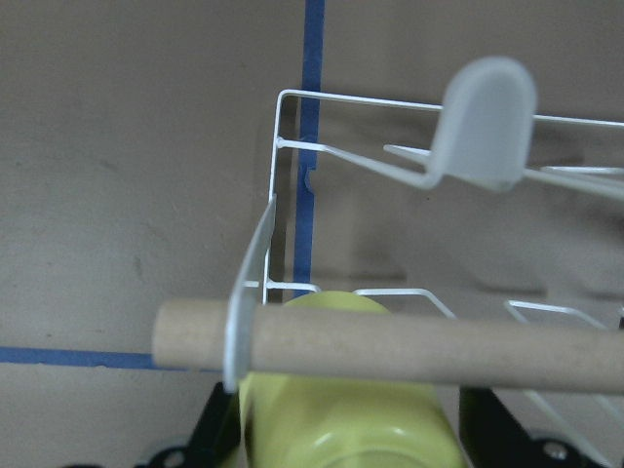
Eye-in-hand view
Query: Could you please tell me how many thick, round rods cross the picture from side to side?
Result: There is one such rod.
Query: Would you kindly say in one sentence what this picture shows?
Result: It shows a close view of a white wire rack with a light-brown rod across it and a yellow-green object below, over a grey surface with blue lines.
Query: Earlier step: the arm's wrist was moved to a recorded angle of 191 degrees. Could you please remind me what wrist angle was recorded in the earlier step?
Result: The recorded wrist angle was 191 degrees.
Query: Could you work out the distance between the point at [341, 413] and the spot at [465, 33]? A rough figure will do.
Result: 215 millimetres
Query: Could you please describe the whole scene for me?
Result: A white wire rack stands on a grey surface marked with blue lines, and a blurry light-brown rod crosses the view in front of it. At the bottom there is a shiny yellow-green object with dark parts on either side of it. A rounded white piece is attached to the rack near the top right.
